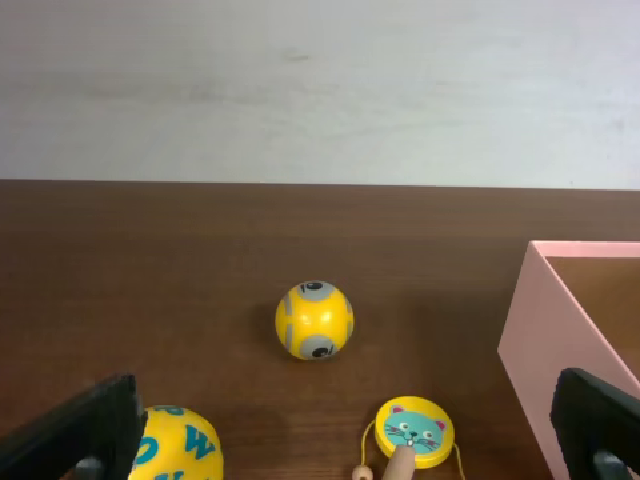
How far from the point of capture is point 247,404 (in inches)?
11.75

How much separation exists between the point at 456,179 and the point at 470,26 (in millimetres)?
202

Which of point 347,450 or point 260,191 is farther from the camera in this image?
point 260,191

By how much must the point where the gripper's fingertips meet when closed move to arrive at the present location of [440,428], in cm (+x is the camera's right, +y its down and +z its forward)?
(7.0, 8.6, 17.3)

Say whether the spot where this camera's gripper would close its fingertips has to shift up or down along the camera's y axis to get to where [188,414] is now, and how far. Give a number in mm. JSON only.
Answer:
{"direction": "down", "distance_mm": 59}

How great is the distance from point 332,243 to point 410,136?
211 millimetres

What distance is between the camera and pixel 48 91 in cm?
56.8

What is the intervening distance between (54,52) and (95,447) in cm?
60.4

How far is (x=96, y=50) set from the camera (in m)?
0.54

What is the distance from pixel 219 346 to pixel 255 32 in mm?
381

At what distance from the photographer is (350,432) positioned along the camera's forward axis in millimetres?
278

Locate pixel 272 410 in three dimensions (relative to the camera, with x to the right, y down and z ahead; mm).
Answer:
(-31, 115, 295)

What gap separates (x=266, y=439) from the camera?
27.6 centimetres

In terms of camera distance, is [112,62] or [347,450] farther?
[112,62]

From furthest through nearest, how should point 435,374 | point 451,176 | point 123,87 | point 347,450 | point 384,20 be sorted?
point 451,176 → point 123,87 → point 384,20 → point 435,374 → point 347,450

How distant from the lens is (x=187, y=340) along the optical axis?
353 millimetres

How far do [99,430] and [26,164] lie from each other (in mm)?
658

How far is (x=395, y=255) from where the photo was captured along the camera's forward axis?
0.46 m

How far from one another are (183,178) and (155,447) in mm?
471

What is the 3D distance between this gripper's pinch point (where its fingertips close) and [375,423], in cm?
20.1

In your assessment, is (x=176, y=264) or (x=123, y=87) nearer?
(x=176, y=264)

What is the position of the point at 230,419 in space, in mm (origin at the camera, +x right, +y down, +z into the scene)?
(-59, 118, 289)

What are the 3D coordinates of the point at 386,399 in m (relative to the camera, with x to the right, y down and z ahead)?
(0.047, 0.112, 0.301)

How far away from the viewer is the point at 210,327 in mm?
367

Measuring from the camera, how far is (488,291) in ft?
1.34

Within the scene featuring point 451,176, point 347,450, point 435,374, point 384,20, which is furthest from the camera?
point 451,176

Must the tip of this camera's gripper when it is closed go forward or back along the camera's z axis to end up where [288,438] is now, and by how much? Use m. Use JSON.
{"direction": "forward", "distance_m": 0.181}
